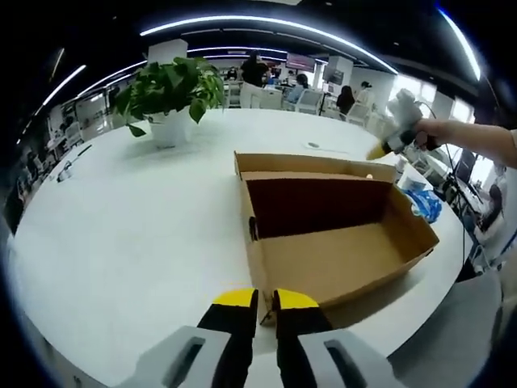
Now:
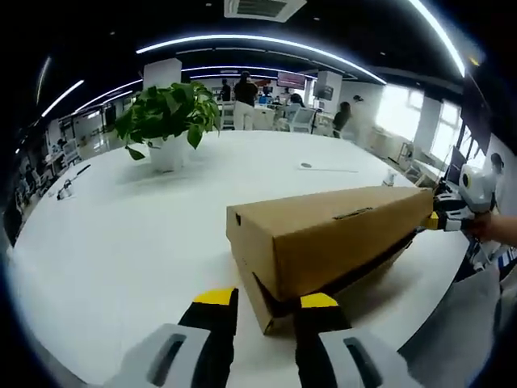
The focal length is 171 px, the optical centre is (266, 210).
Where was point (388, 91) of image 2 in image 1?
[399, 81]
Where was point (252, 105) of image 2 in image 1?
[259, 86]
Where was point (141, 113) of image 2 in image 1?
[142, 89]
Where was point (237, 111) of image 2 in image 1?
[244, 92]
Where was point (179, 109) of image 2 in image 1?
[182, 83]
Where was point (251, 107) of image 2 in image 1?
[259, 88]
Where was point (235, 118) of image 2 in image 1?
[242, 98]
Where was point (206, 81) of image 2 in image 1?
[213, 61]
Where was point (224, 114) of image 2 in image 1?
[230, 94]
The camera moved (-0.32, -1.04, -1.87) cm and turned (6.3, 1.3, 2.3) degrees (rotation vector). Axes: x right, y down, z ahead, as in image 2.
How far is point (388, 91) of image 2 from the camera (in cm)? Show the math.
Same point in image 1: (399, 81)
Lens distortion: too large to triangulate
Depth ≈ 305.6 cm
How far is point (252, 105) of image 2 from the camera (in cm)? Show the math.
Same point in image 1: (259, 86)
Lens distortion: too large to triangulate
Depth ≈ 237.4 cm
